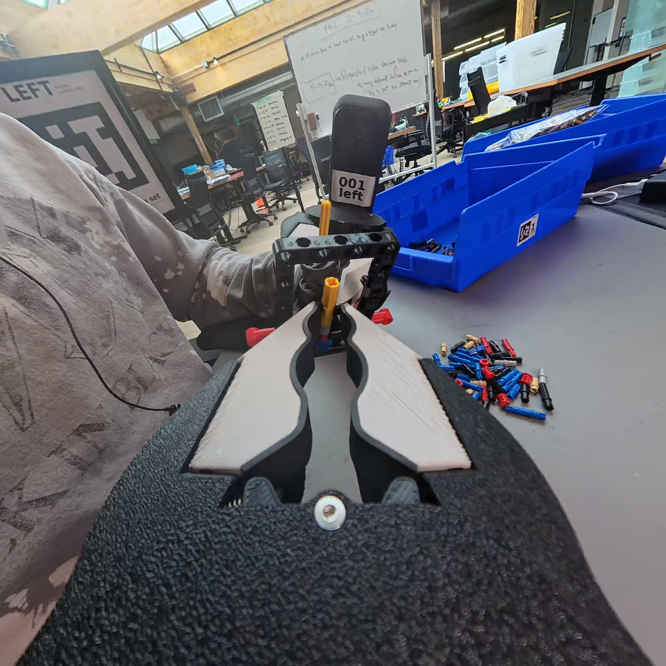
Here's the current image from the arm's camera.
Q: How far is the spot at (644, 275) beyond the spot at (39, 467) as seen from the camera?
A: Around 97 mm.
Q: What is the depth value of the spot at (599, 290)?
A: Around 284 mm.
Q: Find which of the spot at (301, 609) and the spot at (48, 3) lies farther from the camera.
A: The spot at (48, 3).
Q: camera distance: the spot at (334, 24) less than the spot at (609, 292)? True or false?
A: False.
